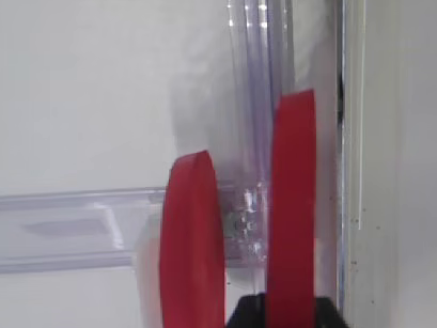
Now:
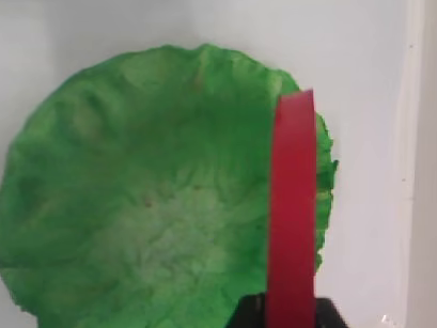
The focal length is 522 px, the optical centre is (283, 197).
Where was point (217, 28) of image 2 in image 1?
out of view
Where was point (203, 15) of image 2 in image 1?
out of view
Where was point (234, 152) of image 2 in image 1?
out of view
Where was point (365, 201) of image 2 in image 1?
out of view
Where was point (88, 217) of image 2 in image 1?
out of view
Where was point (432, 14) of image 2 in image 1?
out of view
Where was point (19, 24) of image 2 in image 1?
out of view
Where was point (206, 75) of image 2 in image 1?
out of view
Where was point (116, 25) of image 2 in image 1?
out of view
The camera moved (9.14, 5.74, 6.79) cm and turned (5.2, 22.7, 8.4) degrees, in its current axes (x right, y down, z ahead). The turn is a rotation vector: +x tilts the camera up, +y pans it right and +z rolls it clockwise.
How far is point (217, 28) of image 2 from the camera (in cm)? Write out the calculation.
Match in image 1: out of view, so can't triangulate
Depth by eye ≈ 19.1 cm
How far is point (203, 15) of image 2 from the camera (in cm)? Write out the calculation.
Match in image 1: out of view, so can't triangulate
Depth by eye ≈ 18.7 cm
